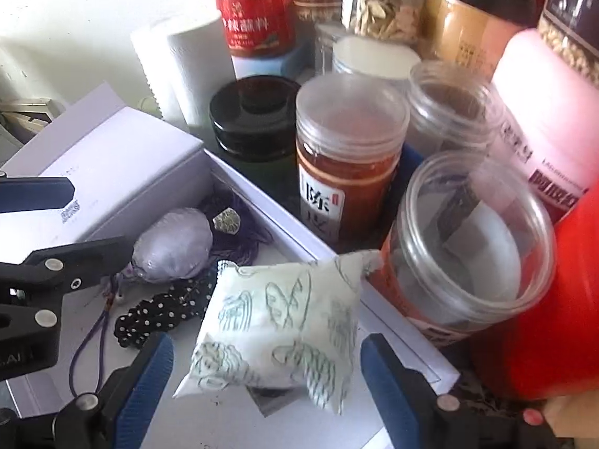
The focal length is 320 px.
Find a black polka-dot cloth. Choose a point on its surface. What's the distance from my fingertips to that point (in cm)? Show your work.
Where the fingertips would meet: at (268, 327), depth ~ 12.9 cm
Black polka-dot cloth: at (185, 300), depth ~ 20.9 cm
Forward = object depth - fingertip depth = 20.9 - 12.9 = 8.0 cm
Right of the fingertips ~ -5.6 cm
Down from the fingertips ~ 0.5 cm
Distance = sqrt(forward**2 + right**2 + down**2) = sqrt(8.0**2 + (-5.6)**2 + 0.5**2) = 9.8 cm
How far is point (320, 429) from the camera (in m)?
0.17
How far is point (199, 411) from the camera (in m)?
0.18
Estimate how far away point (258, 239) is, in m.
0.23
